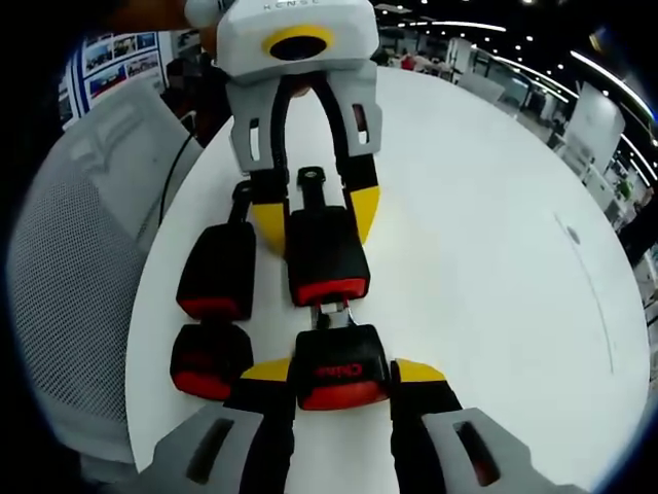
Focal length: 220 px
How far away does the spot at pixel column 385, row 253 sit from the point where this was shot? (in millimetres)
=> Around 185 mm.
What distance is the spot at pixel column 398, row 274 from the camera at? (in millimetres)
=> Around 175 mm.
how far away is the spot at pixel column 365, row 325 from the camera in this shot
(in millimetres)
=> Around 124 mm.
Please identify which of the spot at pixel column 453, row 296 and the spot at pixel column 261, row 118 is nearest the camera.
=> The spot at pixel column 261, row 118.
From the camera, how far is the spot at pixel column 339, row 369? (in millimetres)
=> Around 103 mm.
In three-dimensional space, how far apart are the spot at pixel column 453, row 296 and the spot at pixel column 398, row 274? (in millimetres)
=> Around 53 mm.
